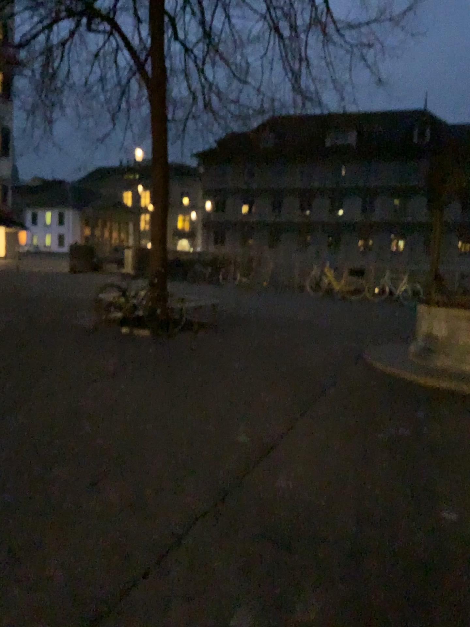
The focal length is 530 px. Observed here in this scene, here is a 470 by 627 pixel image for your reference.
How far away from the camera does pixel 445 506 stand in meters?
2.89

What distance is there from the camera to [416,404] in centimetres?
496

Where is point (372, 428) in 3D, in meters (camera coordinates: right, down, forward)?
(1.09, 0.96, 4.15)

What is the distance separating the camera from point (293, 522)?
260 centimetres

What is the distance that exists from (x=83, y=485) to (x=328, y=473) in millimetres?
1443

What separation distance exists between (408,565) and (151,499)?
1270mm

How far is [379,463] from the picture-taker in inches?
136

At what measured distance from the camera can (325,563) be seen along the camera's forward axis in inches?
89.1

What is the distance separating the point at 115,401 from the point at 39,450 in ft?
3.63

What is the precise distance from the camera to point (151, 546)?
2.31 m

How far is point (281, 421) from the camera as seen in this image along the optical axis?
4.20m

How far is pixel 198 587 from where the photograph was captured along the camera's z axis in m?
2.06

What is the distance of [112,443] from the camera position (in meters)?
3.44

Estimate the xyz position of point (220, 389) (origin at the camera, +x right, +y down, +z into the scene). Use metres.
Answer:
(-0.13, 0.78, 4.94)

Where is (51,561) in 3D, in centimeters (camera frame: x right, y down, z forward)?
(-75, 104, 216)

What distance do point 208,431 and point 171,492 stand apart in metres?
1.03
